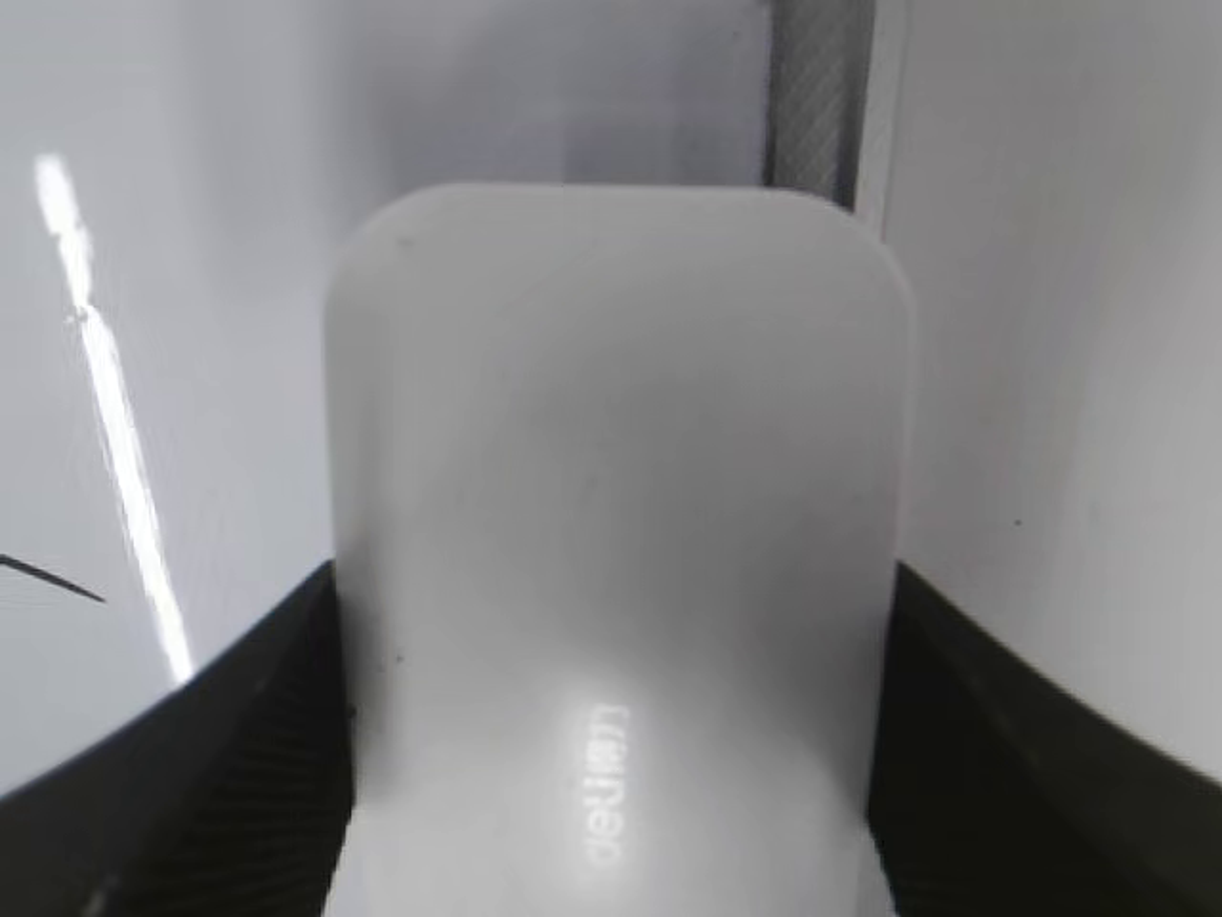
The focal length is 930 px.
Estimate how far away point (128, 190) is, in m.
0.149
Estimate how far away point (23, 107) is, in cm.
14.5
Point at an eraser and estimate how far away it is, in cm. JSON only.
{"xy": [611, 537], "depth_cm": 9.7}
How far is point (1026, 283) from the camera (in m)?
0.152
